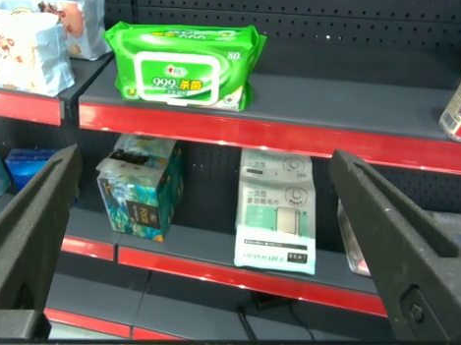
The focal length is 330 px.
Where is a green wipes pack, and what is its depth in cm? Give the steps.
Pixel: (183, 64)
Edges: (116, 66), (253, 68)
Size in the image = sqrt((253 - 116)^2 + (68 - 66)^2) = 137 px
Actual size: about 18.1 cm
Depth = focal length * actual size / size in the image = 330 * 18.1 / 137 = 43.6 cm
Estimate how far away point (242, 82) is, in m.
0.430
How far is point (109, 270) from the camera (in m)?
1.032
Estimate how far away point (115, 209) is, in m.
0.700
